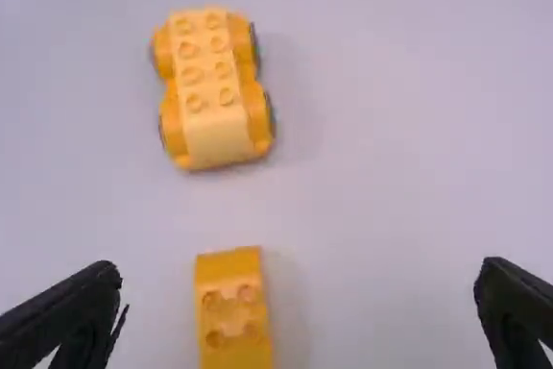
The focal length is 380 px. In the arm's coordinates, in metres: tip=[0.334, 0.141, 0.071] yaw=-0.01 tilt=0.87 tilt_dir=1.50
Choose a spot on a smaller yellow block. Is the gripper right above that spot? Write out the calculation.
Smaller yellow block: at (232, 307)
Spot straight below the gripper: (286, 296)
Error right in the picture ~ -0.024 m
Error up in the picture ~ -0.006 m
Picture right, in the arm's axes = (cos(yaw), sin(yaw)) = (cos(-0.01), sin(-0.01)) = (1.000, -0.010)
Picture up, in the arm's axes = (-sin(yaw), cos(yaw)) = (0.010, 1.000)
Move = error right * picture right + error up * picture up = -0.024 * (1.000, -0.010) + (-0.006) * (0.010, 1.000) = (-0.024, -0.006) m
New position = tip + move = (0.334, 0.141) + (-0.024, -0.006) = (0.310, 0.135) m
Length of the move = sqrt((-0.024)**2 + (-0.006)**2) = 0.025 m
Lined up (within 0.02 m)? 0.025 >= 0.02, so no
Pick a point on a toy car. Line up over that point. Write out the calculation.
Toy car: at (212, 85)
Spot straight below the gripper: (286, 296)
Error right in the picture ~ -0.041 m
Error up in the picture ~ 0.102 m
Picture right, in the arm's axes = (cos(yaw), sin(yaw)) = (cos(-0.01), sin(-0.01)) = (1.000, -0.010)
Picture up, in the arm's axes = (-sin(yaw), cos(yaw)) = (0.010, 1.000)
Move = error right * picture right + error up * picture up = -0.041 * (1.000, -0.010) + 0.102 * (0.010, 1.000) = (-0.040, 0.102) m
New position = tip + move = (0.334, 0.141) + (-0.040, 0.102) = (0.294, 0.243) m
Length of the move = sqrt((-0.040)**2 + 0.102**2) = 0.110 m
Lined up before the move (within 0.02 m)? 0.110 >= 0.02, so no
